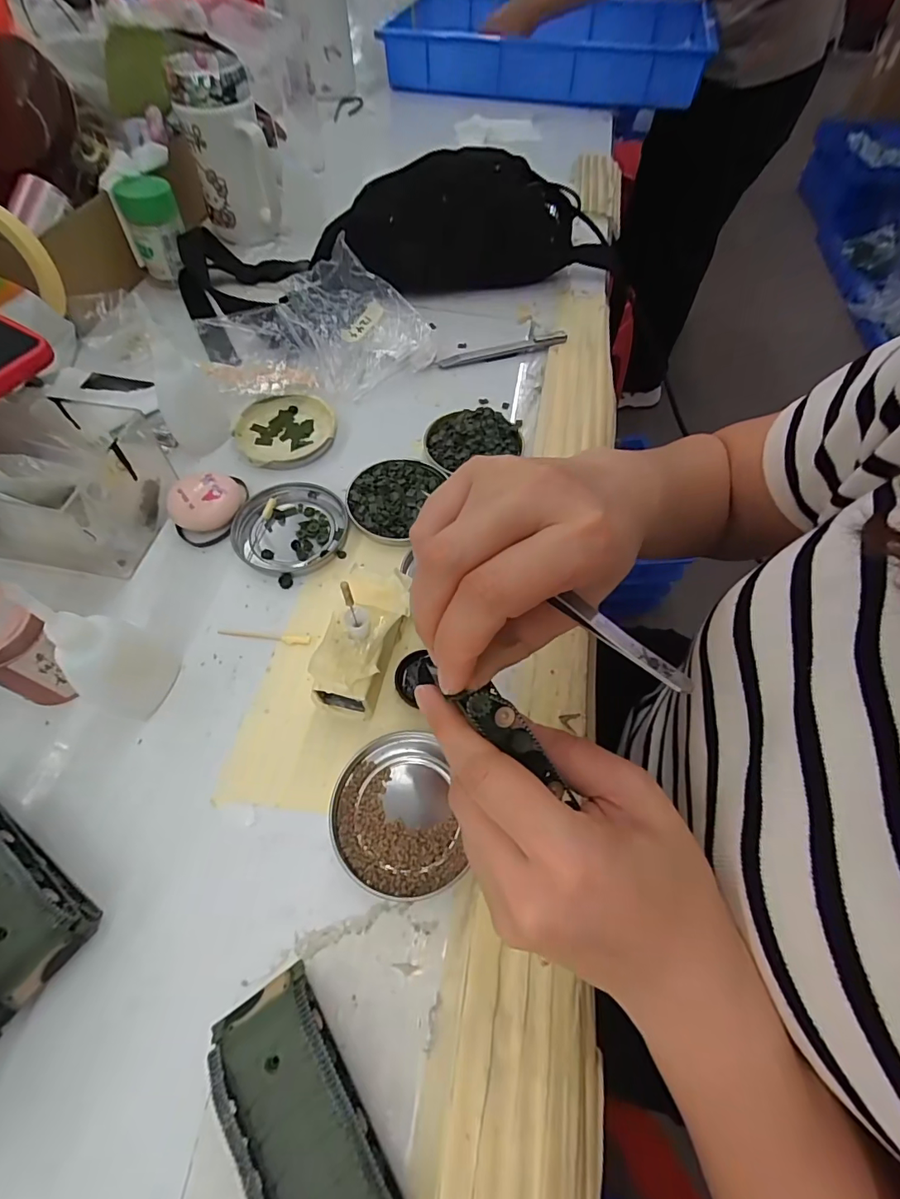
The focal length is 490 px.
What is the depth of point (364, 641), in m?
0.269
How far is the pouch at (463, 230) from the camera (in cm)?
49.7
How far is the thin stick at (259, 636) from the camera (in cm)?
30.9
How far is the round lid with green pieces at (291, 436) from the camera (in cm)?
39.8
